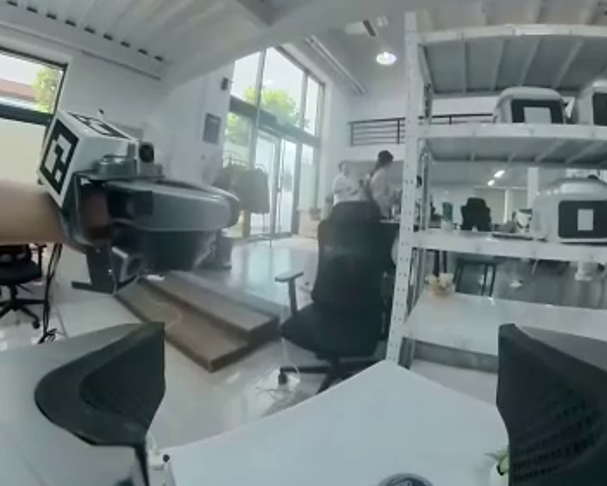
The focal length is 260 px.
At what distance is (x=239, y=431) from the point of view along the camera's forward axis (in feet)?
1.67

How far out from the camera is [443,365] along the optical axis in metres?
1.48

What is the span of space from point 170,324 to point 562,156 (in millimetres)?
2826

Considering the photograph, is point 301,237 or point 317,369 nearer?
point 317,369

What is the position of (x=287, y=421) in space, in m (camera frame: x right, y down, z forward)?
(-0.041, 0.403, 0.552)

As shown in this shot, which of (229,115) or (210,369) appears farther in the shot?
(229,115)

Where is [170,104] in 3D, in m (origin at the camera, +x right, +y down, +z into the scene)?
(-1.852, -1.809, 3.101)

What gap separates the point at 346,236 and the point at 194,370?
4.451ft

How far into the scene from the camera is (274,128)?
4945 mm

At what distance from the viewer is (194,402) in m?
1.40

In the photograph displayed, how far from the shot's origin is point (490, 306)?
125.1 centimetres

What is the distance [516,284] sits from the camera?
9.921 feet

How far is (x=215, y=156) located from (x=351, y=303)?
326.5 cm

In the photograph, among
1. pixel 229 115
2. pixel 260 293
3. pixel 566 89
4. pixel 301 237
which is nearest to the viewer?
pixel 566 89

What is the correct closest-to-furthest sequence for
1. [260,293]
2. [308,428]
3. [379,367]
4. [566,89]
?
[308,428] → [379,367] → [566,89] → [260,293]

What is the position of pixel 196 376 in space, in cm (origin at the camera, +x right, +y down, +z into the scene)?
(-69.8, 87.1, 161.5)

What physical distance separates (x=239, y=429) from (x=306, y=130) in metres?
6.06

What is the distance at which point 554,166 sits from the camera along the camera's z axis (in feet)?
3.65

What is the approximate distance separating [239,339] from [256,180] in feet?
9.96

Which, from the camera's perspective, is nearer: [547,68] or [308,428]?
[308,428]

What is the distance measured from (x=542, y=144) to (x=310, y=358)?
195.6cm

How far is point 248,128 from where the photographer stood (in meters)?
4.44

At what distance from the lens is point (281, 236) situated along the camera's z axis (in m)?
5.57
